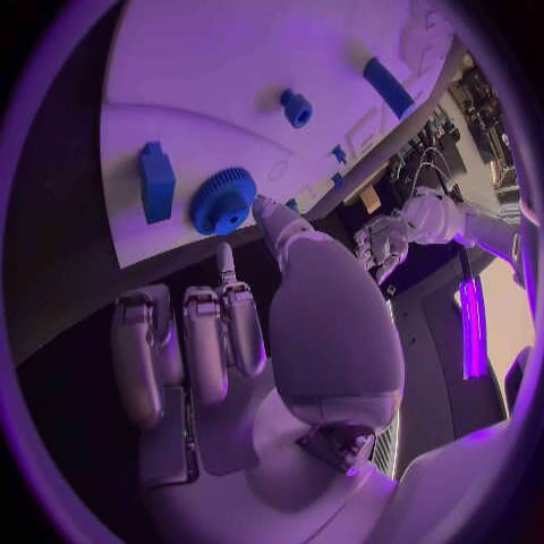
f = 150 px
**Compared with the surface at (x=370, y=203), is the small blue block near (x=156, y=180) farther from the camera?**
no

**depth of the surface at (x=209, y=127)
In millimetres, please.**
roughly 67 mm

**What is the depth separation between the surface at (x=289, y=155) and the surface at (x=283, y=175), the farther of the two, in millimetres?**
roughly 28 mm

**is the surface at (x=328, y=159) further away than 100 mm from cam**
yes

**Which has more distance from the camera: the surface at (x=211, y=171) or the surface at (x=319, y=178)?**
the surface at (x=319, y=178)

